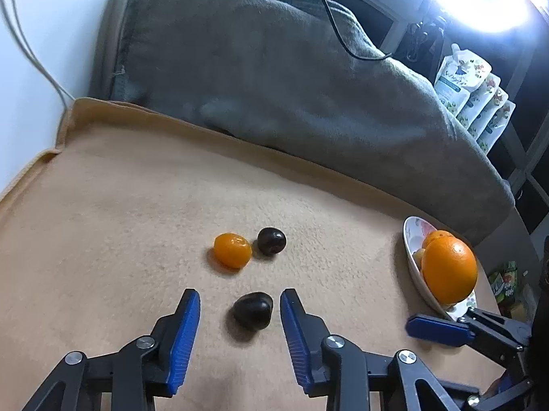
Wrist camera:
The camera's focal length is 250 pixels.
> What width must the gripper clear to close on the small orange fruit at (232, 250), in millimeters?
29 mm
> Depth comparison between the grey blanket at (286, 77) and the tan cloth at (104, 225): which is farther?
the grey blanket
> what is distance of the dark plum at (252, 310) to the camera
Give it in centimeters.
14.3 cm
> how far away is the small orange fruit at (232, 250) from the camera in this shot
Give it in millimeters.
172 mm
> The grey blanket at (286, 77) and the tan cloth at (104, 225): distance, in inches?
8.8 in
